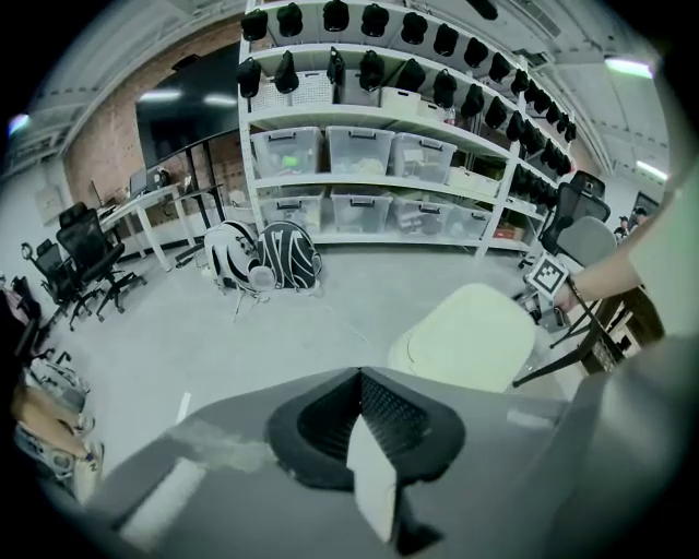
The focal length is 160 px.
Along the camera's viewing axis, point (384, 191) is 1113 mm out.
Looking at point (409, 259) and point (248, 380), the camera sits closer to point (248, 380).
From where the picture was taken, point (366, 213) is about 1124 mm away.
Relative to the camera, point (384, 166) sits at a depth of 965 mm.
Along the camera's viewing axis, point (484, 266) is 1321 mm out.
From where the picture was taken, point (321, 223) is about 1266 mm away.
